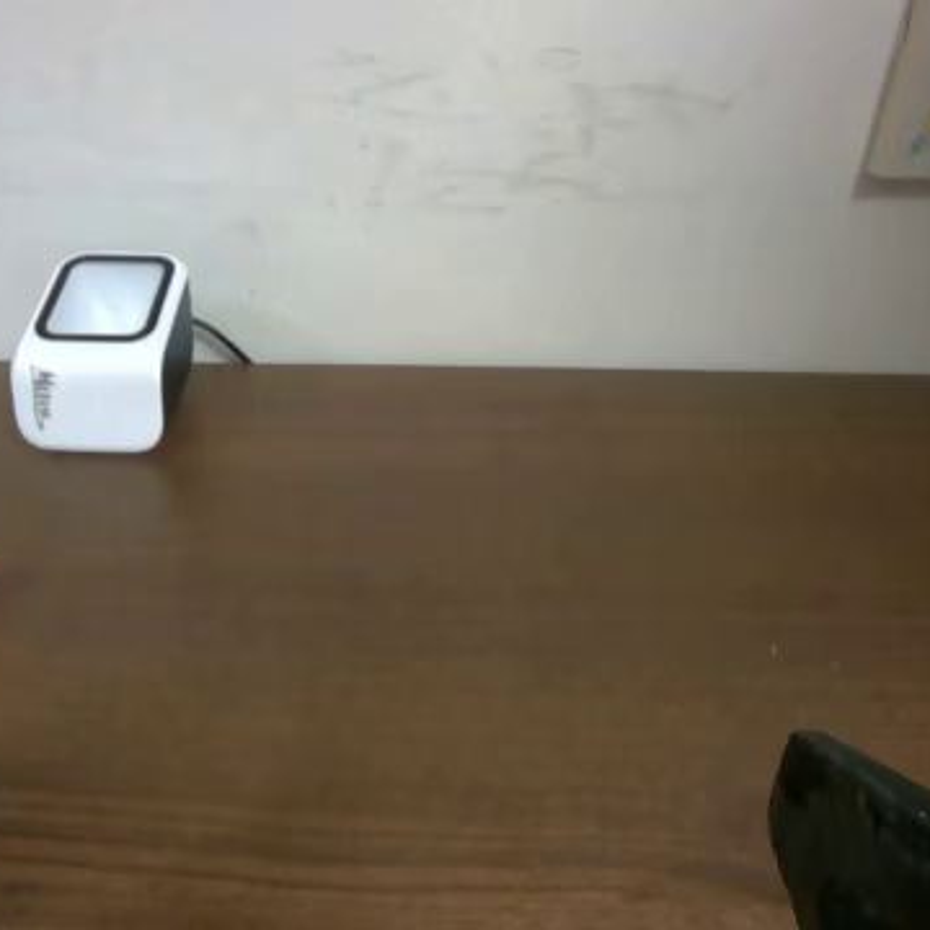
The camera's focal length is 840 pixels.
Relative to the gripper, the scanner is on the left.
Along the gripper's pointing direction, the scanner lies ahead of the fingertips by 15.6 in.
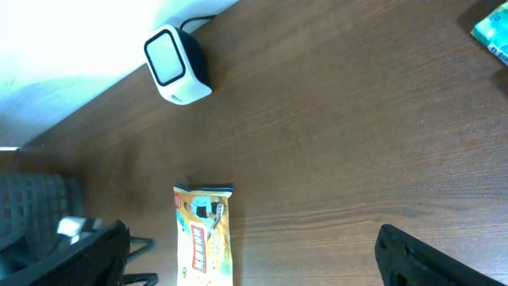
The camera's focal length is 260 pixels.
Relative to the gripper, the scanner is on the left.
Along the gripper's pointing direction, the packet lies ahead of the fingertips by 10.7 in.
